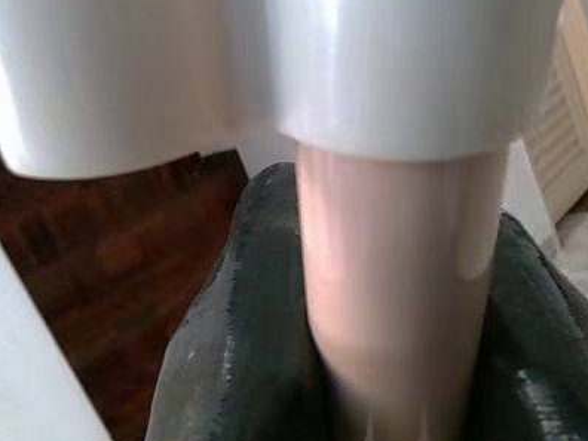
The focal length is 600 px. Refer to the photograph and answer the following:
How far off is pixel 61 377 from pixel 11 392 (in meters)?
0.074

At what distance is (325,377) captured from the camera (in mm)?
61

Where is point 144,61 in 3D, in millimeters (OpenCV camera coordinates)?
(-17, -18, 67)

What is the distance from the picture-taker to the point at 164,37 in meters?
0.067

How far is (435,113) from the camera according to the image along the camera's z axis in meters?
0.064

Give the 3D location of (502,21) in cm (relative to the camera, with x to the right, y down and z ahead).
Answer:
(2.1, -2.0, 6.0)

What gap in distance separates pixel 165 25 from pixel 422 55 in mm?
28

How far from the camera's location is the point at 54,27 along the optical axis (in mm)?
64

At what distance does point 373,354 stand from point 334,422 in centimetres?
1.1

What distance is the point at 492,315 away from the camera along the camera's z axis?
2.48 inches

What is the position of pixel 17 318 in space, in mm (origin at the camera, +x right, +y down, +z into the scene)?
(-423, 149, 926)

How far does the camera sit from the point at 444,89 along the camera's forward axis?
0.062 m

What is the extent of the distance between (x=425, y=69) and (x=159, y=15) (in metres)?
0.029

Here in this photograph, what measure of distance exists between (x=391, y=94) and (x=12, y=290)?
0.977 meters

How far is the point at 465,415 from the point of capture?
0.063 metres

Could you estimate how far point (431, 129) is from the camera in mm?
64

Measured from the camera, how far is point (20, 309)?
0.929m
